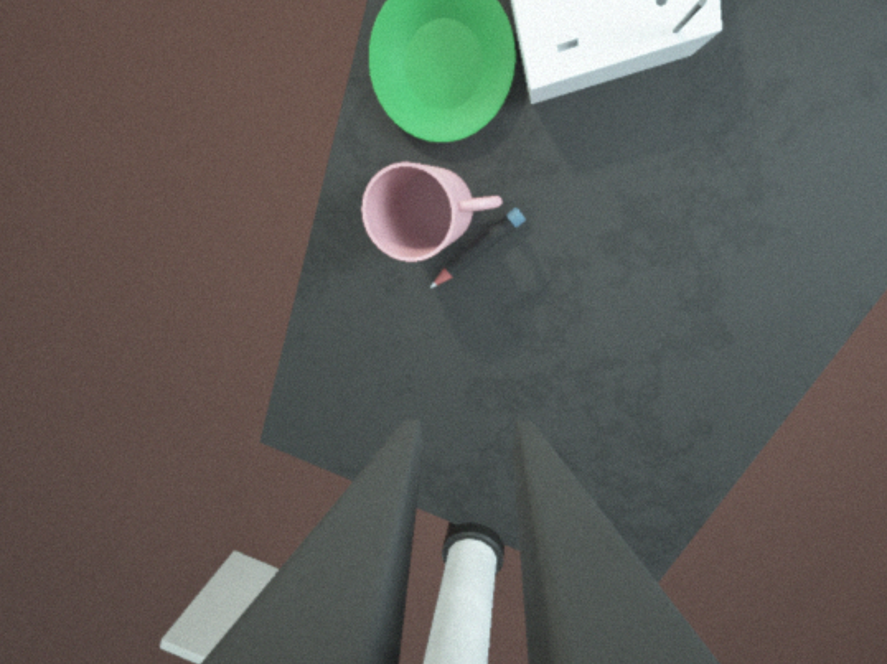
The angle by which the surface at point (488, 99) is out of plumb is 63°.
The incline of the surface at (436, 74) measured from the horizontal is 0°.
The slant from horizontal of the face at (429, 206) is 0°.
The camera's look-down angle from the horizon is 67°.
